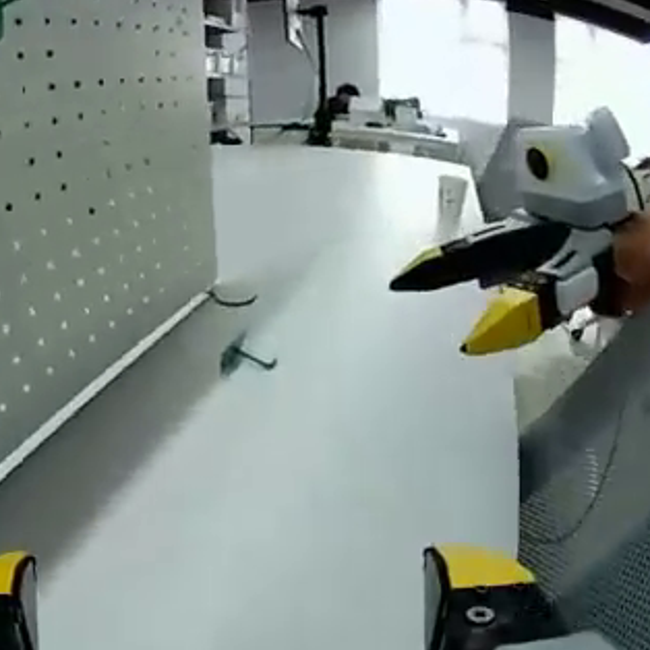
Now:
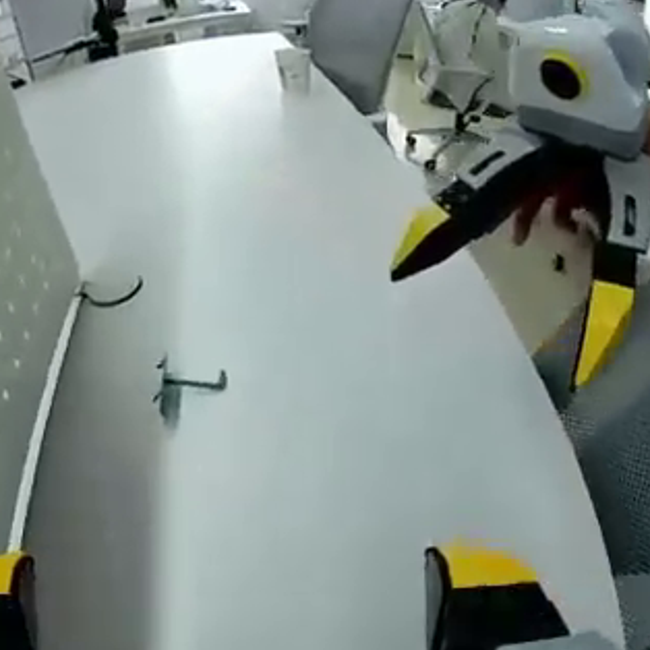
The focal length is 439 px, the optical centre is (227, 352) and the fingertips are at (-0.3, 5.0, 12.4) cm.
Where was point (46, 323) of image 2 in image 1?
[171, 296]
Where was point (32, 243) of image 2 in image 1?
[187, 238]
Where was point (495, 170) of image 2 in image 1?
[491, 234]
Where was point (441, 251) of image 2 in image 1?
[434, 280]
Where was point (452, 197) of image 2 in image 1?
[452, 245]
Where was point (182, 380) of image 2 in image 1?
[246, 353]
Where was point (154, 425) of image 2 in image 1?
[213, 375]
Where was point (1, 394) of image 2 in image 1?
[108, 322]
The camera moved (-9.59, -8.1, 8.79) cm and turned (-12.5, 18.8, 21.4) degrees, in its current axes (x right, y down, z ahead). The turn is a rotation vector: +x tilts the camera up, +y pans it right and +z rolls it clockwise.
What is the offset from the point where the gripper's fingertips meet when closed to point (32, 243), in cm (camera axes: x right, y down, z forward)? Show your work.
In image 1: (187, 238)
Lens distortion: too large to triangulate
Depth by eye ≈ 29.0 cm
Right of the camera ≈ -14.2 cm
Down from the camera ≈ -8.0 cm
From the fingertips = (right, down, depth) − fingertips = (-14.2, -8.0, 29.0) − (-0.3, 5.0, 12.4) = (-13.9, -13.0, 16.6) cm
Would the fingertips close on that exact spot? no
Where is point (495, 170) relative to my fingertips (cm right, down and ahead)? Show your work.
In image 1: (491, 234)
Lens distortion: too large to triangulate
Depth by eye ≈ 18.8 cm
Right of the camera ≈ 14.3 cm
Down from the camera ≈ -9.7 cm
From the fingertips = (right, down, depth) − fingertips = (14.3, -9.7, 18.8) − (-0.3, 5.0, 12.4) = (14.6, -14.7, 6.4) cm
Would the fingertips close on that exact spot? no
